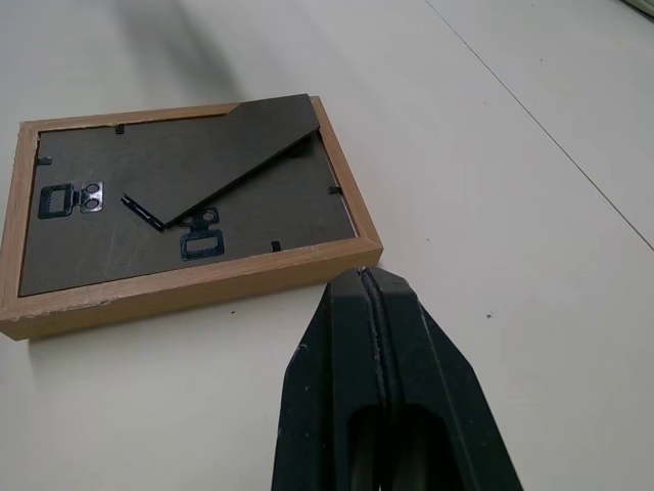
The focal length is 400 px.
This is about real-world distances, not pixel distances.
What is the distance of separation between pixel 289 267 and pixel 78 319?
94 millimetres

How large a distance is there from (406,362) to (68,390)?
0.17 meters

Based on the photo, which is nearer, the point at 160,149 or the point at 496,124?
the point at 160,149

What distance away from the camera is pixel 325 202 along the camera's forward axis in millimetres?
216

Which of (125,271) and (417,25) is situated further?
(417,25)

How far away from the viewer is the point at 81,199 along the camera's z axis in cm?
19.5

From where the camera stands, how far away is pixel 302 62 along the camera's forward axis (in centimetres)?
31.2

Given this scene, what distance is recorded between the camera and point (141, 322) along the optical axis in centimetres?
19.0

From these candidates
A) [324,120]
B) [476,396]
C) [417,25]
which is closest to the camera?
[476,396]

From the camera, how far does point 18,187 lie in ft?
0.64

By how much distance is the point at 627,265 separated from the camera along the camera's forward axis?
0.800 ft

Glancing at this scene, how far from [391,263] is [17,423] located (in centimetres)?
18.5

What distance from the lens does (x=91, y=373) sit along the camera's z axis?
17.3 centimetres

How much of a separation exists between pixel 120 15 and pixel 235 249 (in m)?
0.26

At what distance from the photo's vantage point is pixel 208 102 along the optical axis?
27.8cm

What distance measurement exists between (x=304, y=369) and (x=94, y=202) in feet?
0.57

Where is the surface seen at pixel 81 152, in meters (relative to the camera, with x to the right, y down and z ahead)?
(-0.127, -0.049, 0.211)

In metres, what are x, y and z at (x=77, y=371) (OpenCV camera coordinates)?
(-0.106, 0.055, 0.173)

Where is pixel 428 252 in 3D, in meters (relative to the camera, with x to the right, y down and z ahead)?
(0.062, 0.004, 0.234)

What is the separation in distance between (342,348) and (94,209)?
17.3cm

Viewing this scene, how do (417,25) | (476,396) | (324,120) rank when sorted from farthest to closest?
(417,25) → (324,120) → (476,396)

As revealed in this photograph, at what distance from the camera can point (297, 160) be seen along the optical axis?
0.757 feet
